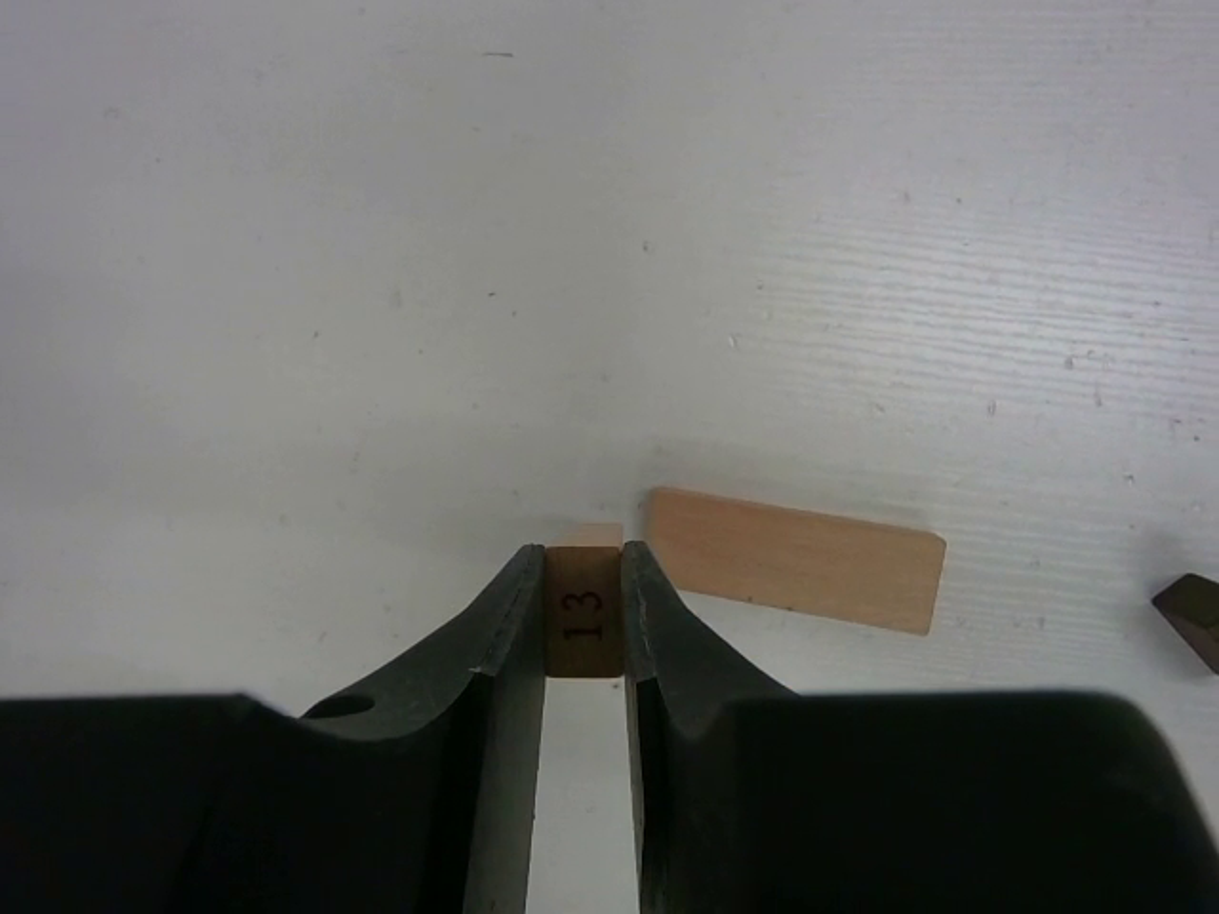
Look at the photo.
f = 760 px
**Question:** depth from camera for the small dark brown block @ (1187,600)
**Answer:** 0.216 meters, roughly.

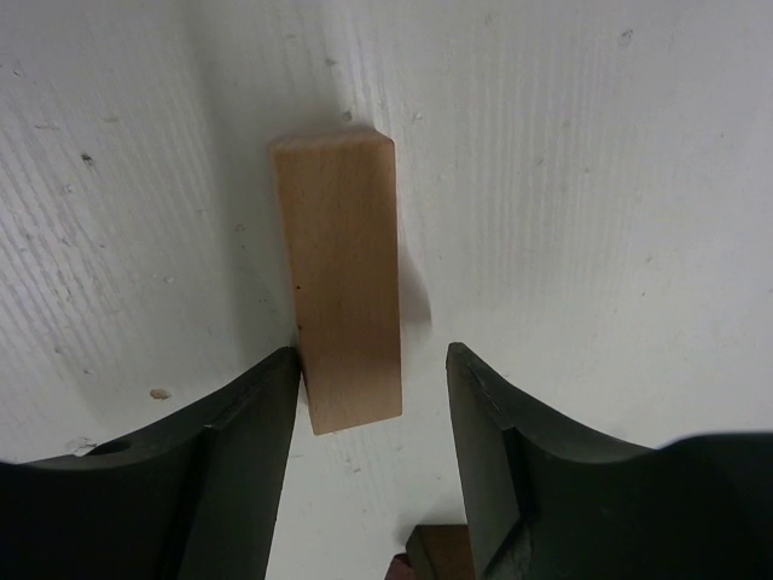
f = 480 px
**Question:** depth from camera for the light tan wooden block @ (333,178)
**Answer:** 0.114 meters, roughly.

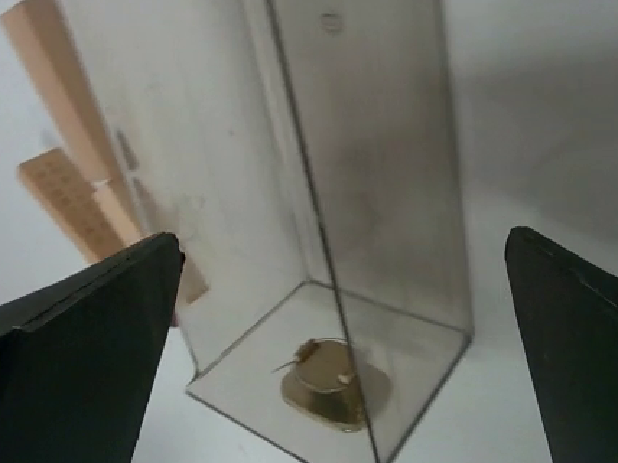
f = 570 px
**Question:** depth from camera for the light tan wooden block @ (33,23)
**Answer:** 0.266 meters, roughly.

